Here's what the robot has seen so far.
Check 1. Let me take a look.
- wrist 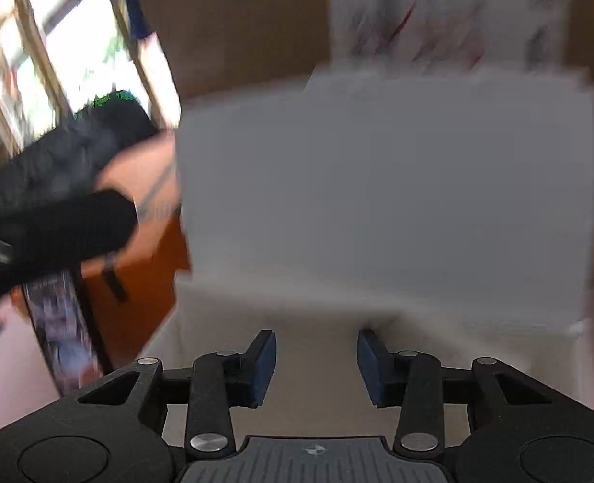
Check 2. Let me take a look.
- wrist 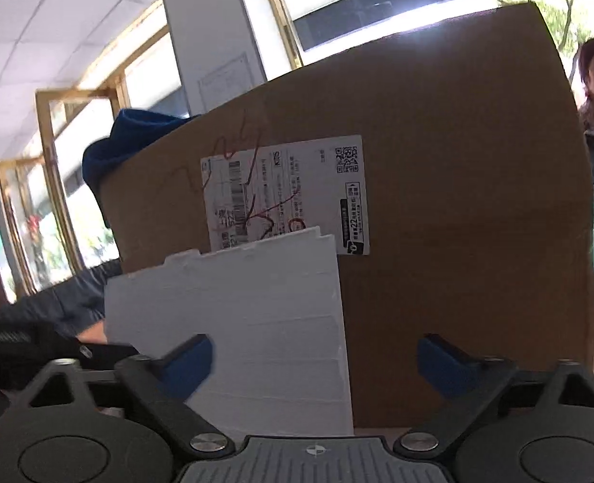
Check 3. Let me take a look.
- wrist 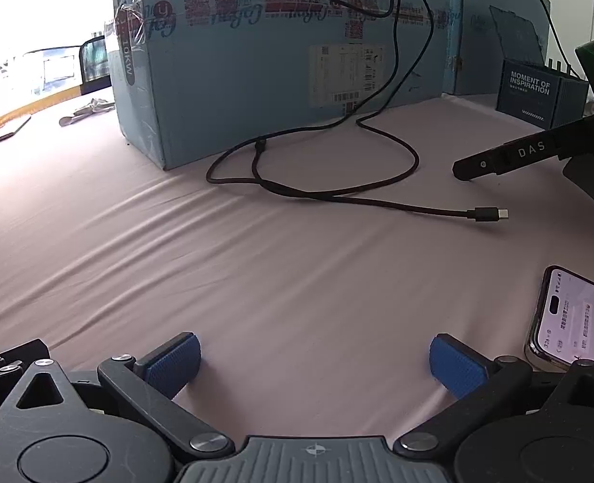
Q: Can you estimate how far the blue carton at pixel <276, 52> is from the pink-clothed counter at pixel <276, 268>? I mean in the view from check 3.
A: approximately 10 inches
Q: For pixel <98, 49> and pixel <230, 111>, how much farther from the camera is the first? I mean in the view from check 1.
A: approximately 88 inches
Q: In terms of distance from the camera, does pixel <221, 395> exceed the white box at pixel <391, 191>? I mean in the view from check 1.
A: no
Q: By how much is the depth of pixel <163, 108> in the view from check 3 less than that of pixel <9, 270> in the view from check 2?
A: 115 inches
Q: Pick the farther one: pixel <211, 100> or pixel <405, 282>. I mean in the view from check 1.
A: pixel <211, 100>
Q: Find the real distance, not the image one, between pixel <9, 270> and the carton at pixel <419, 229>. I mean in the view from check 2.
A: approximately 181 inches
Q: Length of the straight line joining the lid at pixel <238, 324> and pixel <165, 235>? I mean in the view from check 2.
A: approximately 7 inches
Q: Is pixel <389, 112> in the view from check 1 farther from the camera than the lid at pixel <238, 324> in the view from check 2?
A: no
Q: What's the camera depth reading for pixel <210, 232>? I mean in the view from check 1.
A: approximately 8 inches
